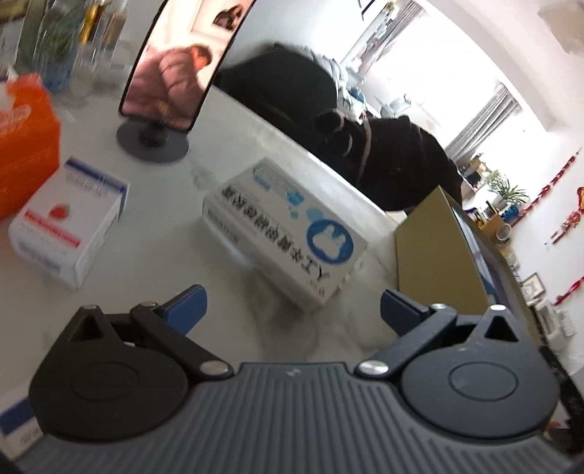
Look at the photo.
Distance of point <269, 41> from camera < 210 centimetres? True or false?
true

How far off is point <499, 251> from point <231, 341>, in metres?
Somewhere around 0.519 metres.

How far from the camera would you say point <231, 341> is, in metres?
Around 0.178 metres.

